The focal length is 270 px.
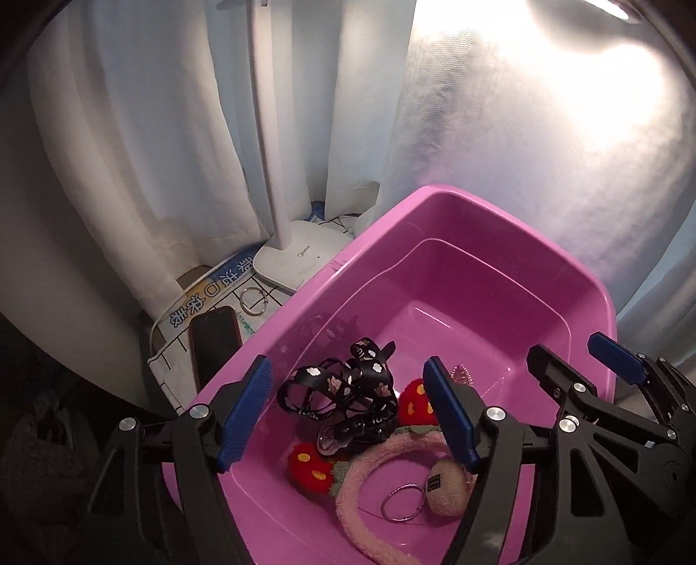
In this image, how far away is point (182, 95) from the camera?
0.605ft

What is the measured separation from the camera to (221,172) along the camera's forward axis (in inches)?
11.17

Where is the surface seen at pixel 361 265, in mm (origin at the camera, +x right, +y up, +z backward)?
(11, 20, -207)

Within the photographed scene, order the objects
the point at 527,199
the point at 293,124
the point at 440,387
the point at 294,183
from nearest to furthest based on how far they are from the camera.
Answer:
the point at 440,387
the point at 527,199
the point at 293,124
the point at 294,183

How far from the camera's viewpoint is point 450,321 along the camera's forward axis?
1.222 ft

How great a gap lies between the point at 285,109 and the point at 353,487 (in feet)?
1.490

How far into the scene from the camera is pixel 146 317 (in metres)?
0.366

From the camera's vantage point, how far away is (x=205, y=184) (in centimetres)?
29.0

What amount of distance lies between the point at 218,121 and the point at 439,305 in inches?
14.86

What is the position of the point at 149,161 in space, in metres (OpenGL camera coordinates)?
(-0.256, 0.168, -0.244)

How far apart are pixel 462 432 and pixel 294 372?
14.8 centimetres

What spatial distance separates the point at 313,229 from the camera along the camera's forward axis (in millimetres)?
463

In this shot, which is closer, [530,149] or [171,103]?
[171,103]

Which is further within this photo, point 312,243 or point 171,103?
point 312,243

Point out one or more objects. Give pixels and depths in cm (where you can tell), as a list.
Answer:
- small key ring (403,502)
- black floral ribbon (344,391)
- fuzzy pink headband (379,474): 25.5 cm

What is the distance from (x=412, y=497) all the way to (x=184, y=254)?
494 millimetres

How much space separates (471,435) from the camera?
6.8 centimetres

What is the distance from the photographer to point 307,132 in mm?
382
